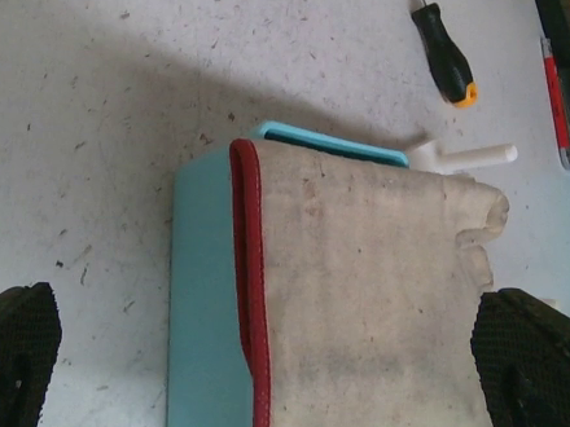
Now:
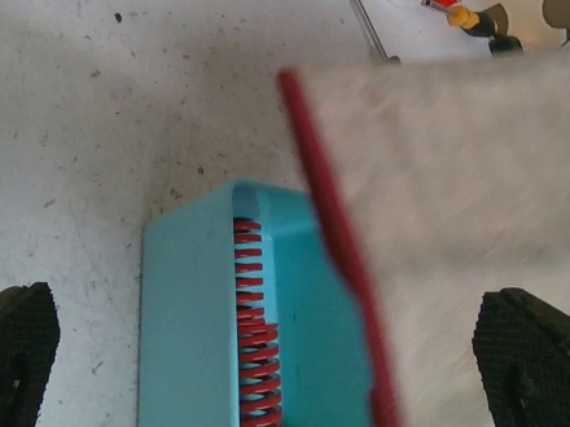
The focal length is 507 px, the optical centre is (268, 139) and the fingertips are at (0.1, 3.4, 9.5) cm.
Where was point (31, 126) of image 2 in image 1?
[61, 67]
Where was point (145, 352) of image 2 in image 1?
[176, 295]
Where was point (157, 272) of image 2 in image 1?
[187, 219]
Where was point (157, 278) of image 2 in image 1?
[187, 225]
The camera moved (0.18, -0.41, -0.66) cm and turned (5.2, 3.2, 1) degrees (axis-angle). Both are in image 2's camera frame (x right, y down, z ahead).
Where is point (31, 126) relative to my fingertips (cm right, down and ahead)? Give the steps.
In image 1: (61, 67)
Lens distortion: small
Without the rotation = (61, 67) rotated by (-5.2, -3.2, -1) degrees = (28, 116)
Parallax in y = 116 − 126 = -10 px
Pixels from centre = 116 − 139 = -23 px
Depth = (focal length × move down − pixels from centre × move ahead) / parallax = (507 × (-0.41) − (-23) × (-0.66)) / (-10) = (-207.87 − 15.18) / (-10) = -223.05 / (-10) = 22.3 cm
Right of the camera = (x − centre x) × depth / focal length = (31 − 268) × 22.3 / 507 = -10.4 cm
Down from the camera = (y − centre y) × depth / focal length = (126 − 139) × 22.3 / 507 = -0.6 cm
Offset = (right, down, depth) − fingertips = (-10.4, -0.6, 22.3) − (0.1, 3.4, 9.5) = (-10.5, -4.0, 12.8) cm
Between the fingers? no
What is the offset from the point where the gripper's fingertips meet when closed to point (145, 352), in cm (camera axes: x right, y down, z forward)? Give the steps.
In image 1: (176, 295)
Lens distortion: small
Without the rotation = (176, 295) rotated by (-5.2, -3.2, -1) degrees = (146, 351)
Parallax in x = 146 − 145 = 1 px, too small to triangulate
Depth by eye ≈ 23.2 cm
Right of the camera = (x − centre x) × depth / focal length = (145 − 268) × 23.2 / 507 = -5.6 cm
Down from the camera = (y − centre y) × depth / focal length = (352 − 139) × 23.2 / 507 = 9.7 cm
Offset = (right, down, depth) − fingertips = (-5.6, 9.7, 23.2) − (0.1, 3.4, 9.5) = (-5.7, 6.3, 13.7) cm
Between the fingers? no
